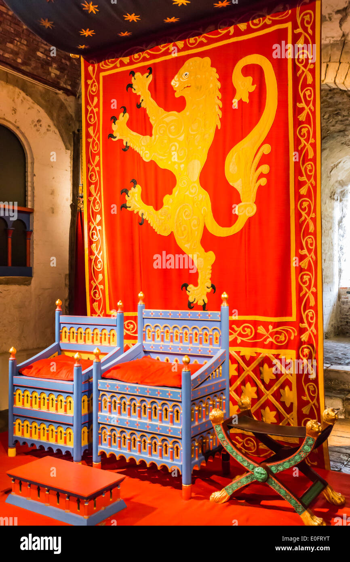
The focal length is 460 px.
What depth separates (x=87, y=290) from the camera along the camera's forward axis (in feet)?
14.4

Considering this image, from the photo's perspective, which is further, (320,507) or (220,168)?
(220,168)

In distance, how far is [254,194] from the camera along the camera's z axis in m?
3.51

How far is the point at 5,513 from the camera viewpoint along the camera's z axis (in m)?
2.46

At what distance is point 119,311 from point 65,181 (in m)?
2.35

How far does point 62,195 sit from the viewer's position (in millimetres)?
5312

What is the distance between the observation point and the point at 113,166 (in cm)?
426

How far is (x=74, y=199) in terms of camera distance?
17.9ft

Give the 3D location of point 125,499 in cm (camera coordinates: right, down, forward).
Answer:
(-29, 127, 266)

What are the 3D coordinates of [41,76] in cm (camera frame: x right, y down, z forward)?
(-145, -222, 497)

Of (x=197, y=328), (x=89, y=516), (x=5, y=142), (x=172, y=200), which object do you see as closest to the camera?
(x=89, y=516)

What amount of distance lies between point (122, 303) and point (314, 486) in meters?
2.13

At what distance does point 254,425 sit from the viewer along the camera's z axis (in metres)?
2.73

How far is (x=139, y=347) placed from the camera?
11.4 ft

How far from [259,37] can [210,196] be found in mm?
1240

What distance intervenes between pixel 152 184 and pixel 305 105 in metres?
1.42

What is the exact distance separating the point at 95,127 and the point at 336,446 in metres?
3.53

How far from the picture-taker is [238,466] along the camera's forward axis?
10.5ft

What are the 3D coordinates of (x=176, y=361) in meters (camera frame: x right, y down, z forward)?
(0.01, 0.59, 3.34)

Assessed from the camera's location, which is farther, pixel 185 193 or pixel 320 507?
pixel 185 193

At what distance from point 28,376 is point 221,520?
180 cm

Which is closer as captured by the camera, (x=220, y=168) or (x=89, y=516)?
(x=89, y=516)

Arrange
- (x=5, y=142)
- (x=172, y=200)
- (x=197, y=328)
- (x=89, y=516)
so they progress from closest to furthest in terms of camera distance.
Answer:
(x=89, y=516) → (x=197, y=328) → (x=172, y=200) → (x=5, y=142)
